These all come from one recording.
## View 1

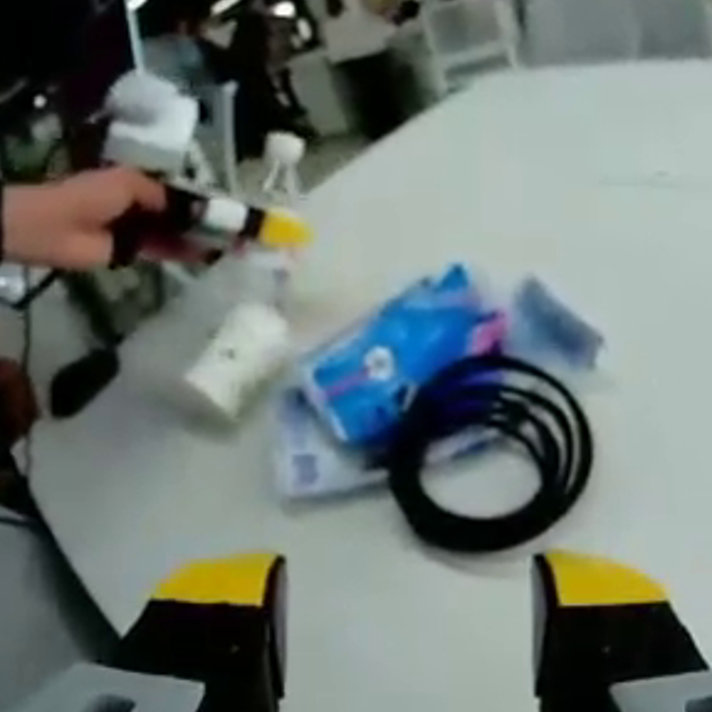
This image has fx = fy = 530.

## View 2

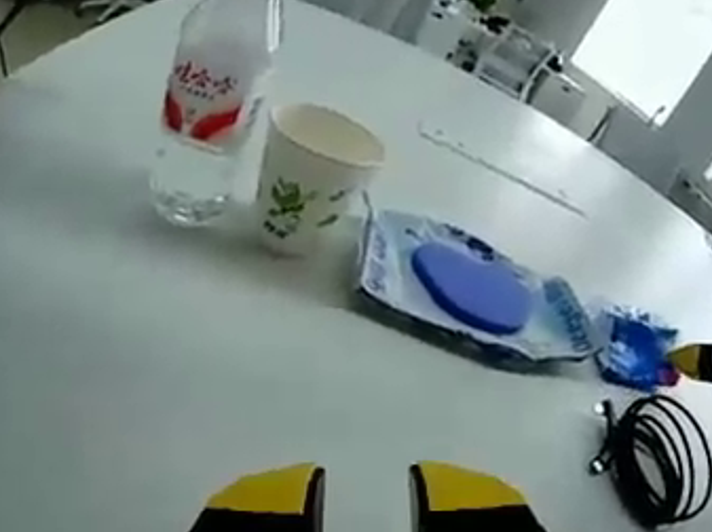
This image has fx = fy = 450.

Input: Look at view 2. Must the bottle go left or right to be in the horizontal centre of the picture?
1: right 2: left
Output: 1
